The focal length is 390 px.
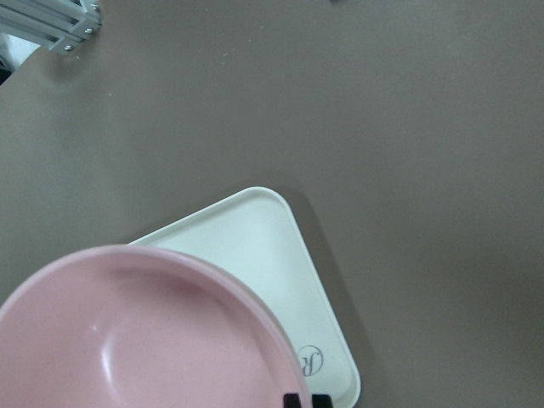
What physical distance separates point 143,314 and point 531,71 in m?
0.32

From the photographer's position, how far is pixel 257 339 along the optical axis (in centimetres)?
19.7

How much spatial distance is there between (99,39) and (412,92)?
1.109 feet

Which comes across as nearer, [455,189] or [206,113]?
[455,189]

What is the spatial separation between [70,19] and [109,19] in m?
0.04

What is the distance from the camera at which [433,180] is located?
32.5cm

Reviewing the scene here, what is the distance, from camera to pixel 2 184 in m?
0.51

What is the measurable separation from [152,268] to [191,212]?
0.21 meters

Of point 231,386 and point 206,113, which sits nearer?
point 231,386

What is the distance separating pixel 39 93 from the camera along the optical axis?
1.548 ft

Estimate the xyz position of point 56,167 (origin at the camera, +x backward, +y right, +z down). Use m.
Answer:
(-0.470, -0.259, -0.042)

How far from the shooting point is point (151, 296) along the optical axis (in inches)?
8.22

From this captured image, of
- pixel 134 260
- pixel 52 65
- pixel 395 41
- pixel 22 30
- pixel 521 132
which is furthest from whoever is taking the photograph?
pixel 52 65

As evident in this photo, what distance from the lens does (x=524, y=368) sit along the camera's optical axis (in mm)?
309

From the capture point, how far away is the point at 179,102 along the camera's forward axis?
0.41 m

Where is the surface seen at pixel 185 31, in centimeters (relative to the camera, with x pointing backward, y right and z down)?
(-39.7, -8.8, -17.3)

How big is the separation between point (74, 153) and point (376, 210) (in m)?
0.35

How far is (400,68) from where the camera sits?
32.8cm

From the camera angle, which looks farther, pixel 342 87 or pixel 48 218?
pixel 48 218

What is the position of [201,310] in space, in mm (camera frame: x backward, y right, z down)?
(-207, -38, 57)

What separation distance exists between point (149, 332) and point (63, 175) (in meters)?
0.33

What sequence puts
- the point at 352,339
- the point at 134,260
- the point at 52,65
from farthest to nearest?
the point at 52,65
the point at 352,339
the point at 134,260

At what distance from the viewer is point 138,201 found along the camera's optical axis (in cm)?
43.1
